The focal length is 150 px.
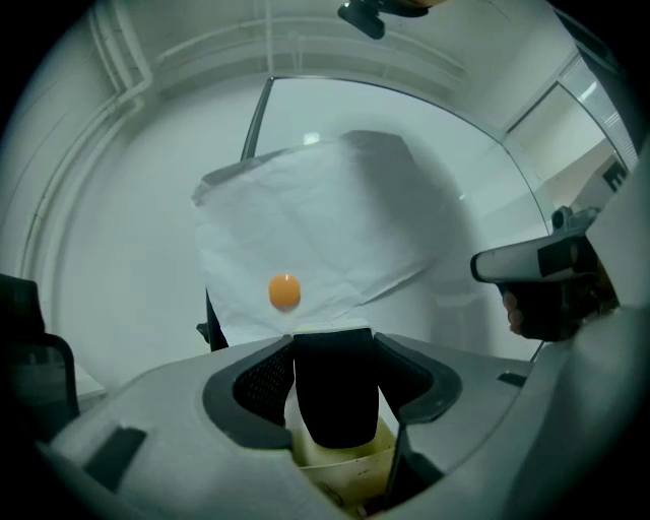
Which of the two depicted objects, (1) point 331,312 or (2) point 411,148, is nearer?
(1) point 331,312

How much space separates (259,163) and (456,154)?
0.392 metres

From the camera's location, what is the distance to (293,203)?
0.520ft

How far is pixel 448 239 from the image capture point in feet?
0.562

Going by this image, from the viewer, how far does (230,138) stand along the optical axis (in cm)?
19.0

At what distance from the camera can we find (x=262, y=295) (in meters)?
0.134

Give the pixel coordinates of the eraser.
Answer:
(334, 390)

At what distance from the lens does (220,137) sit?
189mm

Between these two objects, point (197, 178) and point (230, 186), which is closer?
point (230, 186)

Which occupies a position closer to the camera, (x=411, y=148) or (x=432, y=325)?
(x=432, y=325)

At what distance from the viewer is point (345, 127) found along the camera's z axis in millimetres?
209

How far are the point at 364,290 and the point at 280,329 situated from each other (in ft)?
0.289

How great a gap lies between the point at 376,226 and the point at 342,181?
2.68 inches

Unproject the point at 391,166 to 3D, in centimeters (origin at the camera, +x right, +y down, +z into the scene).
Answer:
(8.4, -12.8, 18.1)

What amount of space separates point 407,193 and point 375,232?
75mm

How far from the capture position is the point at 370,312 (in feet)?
0.480

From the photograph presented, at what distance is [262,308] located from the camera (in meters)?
0.131

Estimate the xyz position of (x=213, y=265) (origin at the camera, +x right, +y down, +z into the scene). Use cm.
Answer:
(-11.4, 0.5, 13.0)
